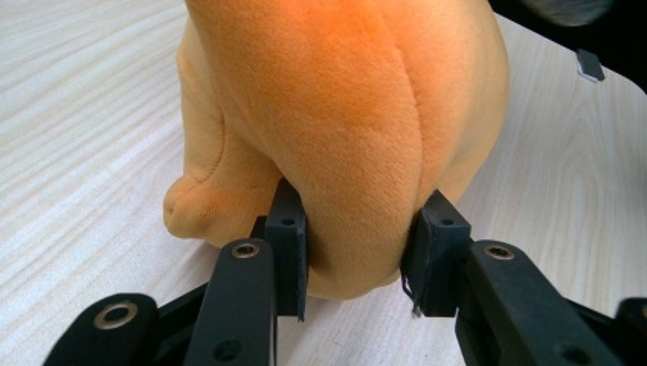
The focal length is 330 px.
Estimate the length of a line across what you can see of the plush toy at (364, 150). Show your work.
True span ≈ 10.5 cm
Opposite edges: (185, 150), (490, 150)
Apparent span = 490 - 185 = 305 px
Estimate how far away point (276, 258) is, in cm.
7.6
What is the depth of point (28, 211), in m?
0.138
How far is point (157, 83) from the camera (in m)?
0.194
